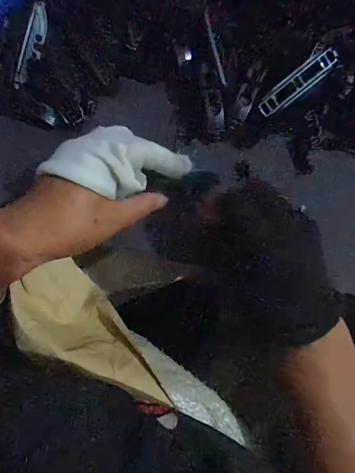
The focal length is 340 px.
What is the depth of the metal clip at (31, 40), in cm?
33.5
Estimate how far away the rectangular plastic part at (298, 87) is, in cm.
29.9
